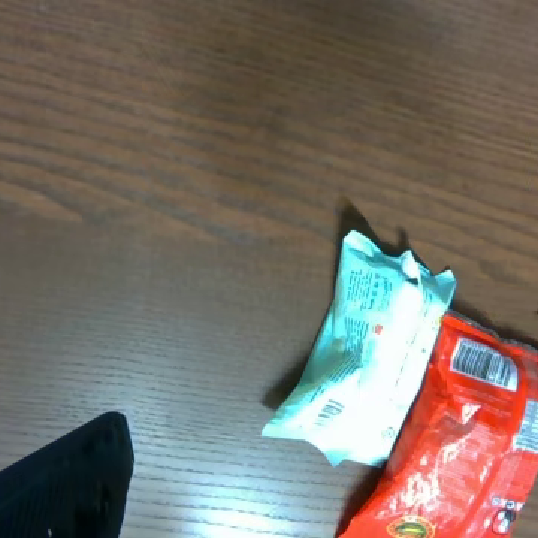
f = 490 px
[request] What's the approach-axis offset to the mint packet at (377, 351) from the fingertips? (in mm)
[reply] About 155 millimetres, forward only.
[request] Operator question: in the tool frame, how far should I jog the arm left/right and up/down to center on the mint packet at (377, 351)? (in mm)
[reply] Move the gripper 23 millimetres to the right and 90 millimetres down.
